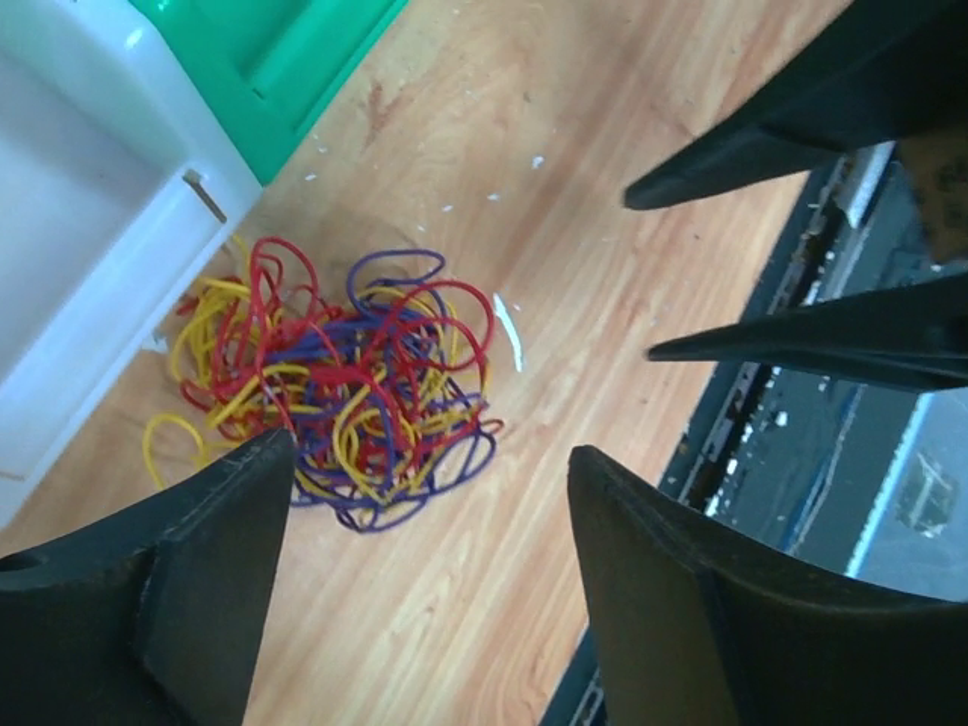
Does the green plastic bin at (x=271, y=53) appear on the right-hand side relative to the gripper? True or false?
Answer:
False.
distance camera the green plastic bin at (x=271, y=53)
Answer:
0.180 m.
